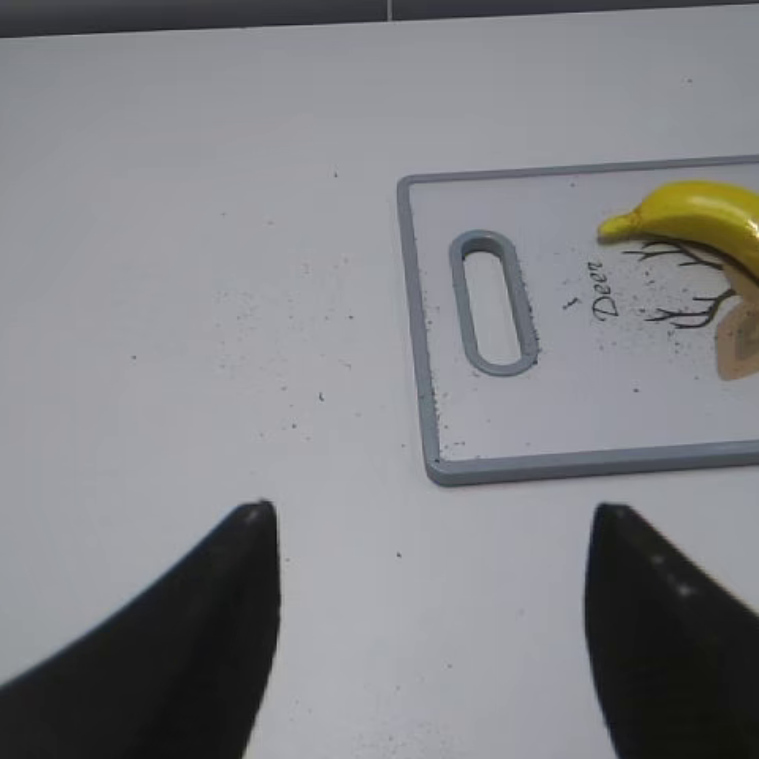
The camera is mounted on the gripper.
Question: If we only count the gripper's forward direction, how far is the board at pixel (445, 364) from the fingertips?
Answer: Roughly 29 centimetres ahead of the tips.

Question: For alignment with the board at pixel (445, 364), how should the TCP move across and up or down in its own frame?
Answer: Move 1 centimetre right and 8 centimetres down.

